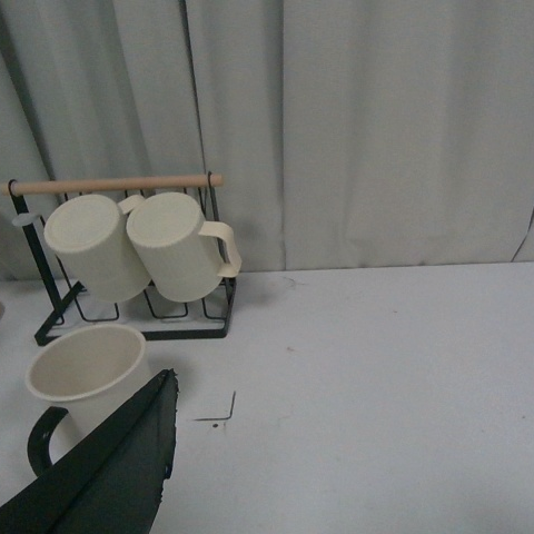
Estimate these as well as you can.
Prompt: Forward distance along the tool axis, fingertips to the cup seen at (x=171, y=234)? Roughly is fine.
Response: That'd be 31 centimeters.

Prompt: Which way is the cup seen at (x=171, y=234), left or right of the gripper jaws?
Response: Left, as far as I can tell.

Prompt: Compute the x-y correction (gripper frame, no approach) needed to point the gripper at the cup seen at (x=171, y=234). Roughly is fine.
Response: Move the gripper 14 centimeters to the left and 11 centimeters down.

